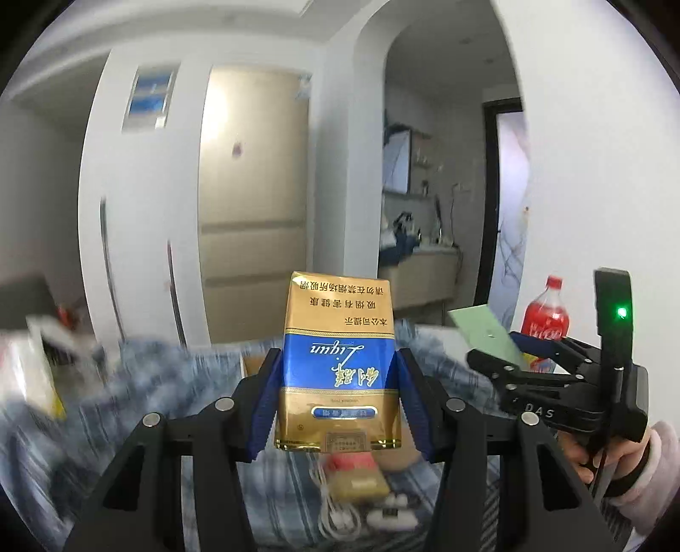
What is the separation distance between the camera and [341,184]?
142.2cm

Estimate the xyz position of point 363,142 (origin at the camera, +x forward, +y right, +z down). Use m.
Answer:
(1.338, 0.133, -0.833)

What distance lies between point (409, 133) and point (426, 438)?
237.9 cm

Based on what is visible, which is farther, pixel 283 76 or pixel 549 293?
pixel 283 76

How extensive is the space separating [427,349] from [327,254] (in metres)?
1.254

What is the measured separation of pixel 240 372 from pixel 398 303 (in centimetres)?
142.8

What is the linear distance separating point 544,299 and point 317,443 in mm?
438

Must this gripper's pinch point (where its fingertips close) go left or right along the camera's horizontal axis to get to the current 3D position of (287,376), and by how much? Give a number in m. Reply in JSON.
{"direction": "left", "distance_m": 0.021}

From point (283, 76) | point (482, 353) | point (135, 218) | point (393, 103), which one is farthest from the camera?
point (393, 103)

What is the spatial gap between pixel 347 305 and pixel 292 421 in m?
0.058

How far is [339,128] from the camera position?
1365 mm

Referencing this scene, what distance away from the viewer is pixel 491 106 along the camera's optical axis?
60.24 inches

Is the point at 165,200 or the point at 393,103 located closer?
the point at 165,200

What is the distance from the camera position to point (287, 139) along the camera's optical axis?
3.529ft

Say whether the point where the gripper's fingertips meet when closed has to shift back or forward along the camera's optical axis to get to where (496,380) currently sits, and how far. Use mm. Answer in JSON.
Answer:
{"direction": "forward", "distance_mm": 41}

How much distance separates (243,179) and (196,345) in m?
1.173

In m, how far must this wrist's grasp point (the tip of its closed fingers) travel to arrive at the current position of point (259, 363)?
0.346

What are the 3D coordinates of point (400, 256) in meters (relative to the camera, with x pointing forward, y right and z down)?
(1.584, 0.371, -0.185)

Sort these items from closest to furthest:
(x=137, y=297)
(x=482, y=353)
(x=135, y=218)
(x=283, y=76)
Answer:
(x=482, y=353)
(x=283, y=76)
(x=135, y=218)
(x=137, y=297)

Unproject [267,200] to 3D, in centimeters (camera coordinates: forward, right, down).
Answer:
(112.1, -33.2, -39.6)

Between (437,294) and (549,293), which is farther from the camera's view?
(437,294)

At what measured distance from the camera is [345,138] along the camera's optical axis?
4.350 ft

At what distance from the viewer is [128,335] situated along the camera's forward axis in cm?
132.0

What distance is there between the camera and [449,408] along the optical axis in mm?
71

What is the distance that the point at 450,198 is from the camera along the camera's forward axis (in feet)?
6.961

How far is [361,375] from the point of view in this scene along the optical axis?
0.107 metres

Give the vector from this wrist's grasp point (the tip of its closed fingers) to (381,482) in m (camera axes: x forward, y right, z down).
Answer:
(0.082, 0.043, 0.168)
